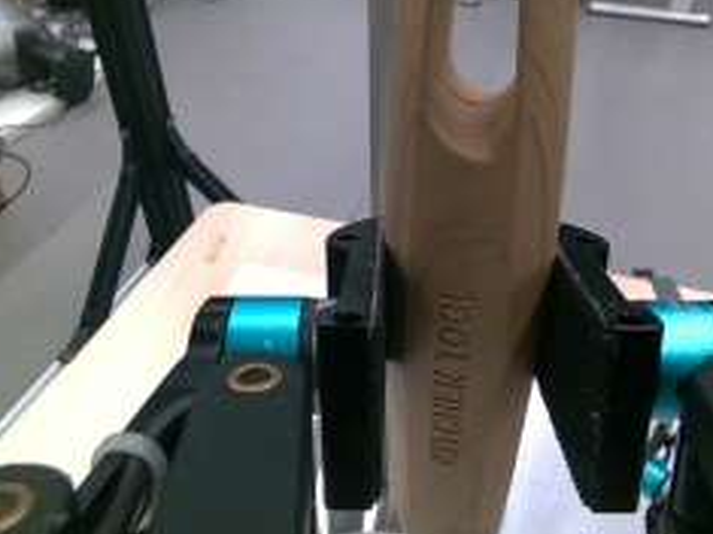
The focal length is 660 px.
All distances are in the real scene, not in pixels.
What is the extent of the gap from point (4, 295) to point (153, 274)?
3.431ft

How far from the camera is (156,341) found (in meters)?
0.536

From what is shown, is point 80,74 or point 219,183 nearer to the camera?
point 219,183

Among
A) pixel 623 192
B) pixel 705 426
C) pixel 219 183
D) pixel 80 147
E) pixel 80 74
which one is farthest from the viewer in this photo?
pixel 80 74

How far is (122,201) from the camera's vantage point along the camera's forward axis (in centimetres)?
135.2

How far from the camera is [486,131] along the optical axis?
0.273 feet

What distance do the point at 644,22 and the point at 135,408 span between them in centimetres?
278.4

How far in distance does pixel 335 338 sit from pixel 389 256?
0.069 feet

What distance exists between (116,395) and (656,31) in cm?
270.3

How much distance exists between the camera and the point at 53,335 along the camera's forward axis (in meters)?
1.381

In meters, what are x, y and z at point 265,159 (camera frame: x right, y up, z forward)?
(-0.252, 0.304, 1.853)

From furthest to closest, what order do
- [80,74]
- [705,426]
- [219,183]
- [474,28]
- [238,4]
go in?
1. [238,4]
2. [474,28]
3. [80,74]
4. [219,183]
5. [705,426]

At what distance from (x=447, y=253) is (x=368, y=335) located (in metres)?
0.018

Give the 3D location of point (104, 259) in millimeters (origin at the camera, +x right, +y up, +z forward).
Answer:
(-500, 17, 1340)

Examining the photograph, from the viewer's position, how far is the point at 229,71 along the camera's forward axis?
2.299 m

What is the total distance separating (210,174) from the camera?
1.425 meters

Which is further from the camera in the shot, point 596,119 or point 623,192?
point 596,119

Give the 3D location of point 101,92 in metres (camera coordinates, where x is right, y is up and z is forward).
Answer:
(-0.843, 0.582, 2.208)

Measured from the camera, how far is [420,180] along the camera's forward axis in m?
0.085

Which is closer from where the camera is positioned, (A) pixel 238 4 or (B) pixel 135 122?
(B) pixel 135 122

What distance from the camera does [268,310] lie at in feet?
0.283

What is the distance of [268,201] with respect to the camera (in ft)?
5.575

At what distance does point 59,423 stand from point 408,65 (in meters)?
0.472
